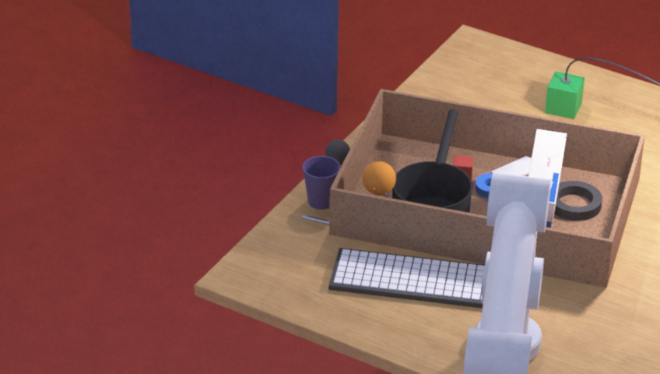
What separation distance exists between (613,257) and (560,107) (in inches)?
22.49

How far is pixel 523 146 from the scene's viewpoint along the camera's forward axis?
4600mm

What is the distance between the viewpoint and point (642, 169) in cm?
460.1

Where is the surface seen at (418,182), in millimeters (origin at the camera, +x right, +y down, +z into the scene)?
(192, -9, 4471)

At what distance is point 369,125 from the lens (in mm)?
4549

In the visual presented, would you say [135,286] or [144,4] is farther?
[144,4]

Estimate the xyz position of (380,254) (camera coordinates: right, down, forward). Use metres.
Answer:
(0.107, 0.141, 4.314)

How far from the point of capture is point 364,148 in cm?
454.5

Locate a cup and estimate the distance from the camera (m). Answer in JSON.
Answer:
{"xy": [320, 180], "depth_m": 4.405}

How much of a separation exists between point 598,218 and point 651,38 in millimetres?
2200

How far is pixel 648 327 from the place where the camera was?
4159 mm

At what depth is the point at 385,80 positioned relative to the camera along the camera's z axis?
6.319m

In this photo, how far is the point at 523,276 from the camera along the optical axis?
3.734 m

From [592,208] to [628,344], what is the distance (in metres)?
0.420

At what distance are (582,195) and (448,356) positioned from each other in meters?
0.622

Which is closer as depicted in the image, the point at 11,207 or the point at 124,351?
the point at 124,351

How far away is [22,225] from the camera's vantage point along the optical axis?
18.726 feet

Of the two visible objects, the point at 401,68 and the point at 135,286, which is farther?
the point at 401,68
